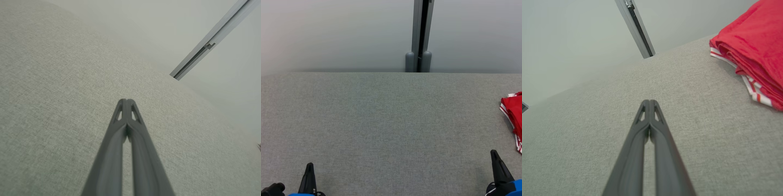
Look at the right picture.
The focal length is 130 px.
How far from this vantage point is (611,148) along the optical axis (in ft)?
0.616

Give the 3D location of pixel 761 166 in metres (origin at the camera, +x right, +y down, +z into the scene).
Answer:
(0.095, 0.060, 0.113)

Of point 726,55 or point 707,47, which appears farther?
point 707,47

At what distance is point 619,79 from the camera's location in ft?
1.149

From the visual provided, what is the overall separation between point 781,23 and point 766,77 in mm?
84

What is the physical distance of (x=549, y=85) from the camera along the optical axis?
0.830 metres

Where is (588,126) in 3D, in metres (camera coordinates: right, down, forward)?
(-0.120, 0.052, 0.246)

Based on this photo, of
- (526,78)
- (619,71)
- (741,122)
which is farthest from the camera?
(526,78)

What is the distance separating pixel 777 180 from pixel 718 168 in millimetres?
45

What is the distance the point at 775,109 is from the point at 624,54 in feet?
2.189

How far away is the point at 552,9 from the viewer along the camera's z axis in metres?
0.564

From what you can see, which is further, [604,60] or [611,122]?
[604,60]

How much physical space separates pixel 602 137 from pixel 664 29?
1.887ft

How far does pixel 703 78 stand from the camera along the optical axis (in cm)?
21.7

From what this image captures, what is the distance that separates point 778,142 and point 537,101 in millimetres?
1242

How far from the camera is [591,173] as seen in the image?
0.174 metres

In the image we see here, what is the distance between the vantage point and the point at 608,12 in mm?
571

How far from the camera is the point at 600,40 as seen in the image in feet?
2.129

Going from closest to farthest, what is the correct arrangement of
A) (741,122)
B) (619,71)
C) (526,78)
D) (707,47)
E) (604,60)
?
(741,122)
(707,47)
(619,71)
(604,60)
(526,78)

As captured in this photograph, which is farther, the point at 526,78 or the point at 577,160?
the point at 526,78

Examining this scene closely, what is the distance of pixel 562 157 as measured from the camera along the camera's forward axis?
215 mm

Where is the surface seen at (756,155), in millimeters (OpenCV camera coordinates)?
(95, 53, 120)

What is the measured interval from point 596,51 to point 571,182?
649 mm
